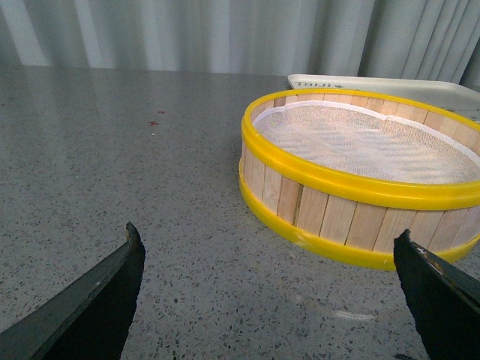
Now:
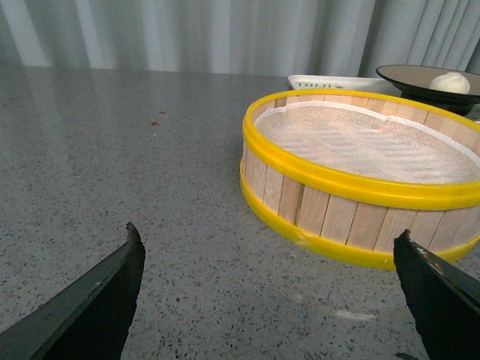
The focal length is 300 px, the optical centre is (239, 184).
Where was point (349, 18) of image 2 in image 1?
[349, 17]
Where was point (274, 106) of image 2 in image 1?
[274, 105]
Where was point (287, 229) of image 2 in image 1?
[286, 230]
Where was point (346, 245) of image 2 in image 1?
[345, 245]
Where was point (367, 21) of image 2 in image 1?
[367, 20]
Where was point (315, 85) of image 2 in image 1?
[314, 84]
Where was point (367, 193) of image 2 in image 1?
[366, 193]
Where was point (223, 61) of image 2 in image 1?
[223, 61]
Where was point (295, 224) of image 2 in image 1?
[294, 224]
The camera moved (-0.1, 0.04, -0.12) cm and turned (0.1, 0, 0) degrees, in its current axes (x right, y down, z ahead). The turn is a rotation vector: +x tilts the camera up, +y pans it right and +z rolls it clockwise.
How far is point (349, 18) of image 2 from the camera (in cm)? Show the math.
In image 1: (349, 17)
Lens distortion: small
With the camera's turn undone = (349, 17) rotated by (-0.1, 0, 0) degrees = (349, 18)
Disparity in x = 349 - 349 = 0 px, too small to triangulate
Estimated depth: about 63.9 cm
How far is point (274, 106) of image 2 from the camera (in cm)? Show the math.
In image 1: (274, 105)
Lens distortion: small
With the camera's turn undone = (274, 105) rotated by (-0.1, 0, 0) degrees = (274, 106)
Disparity in x = 274 - 274 = 0 px, too small to triangulate
Estimated depth: about 32.9 cm
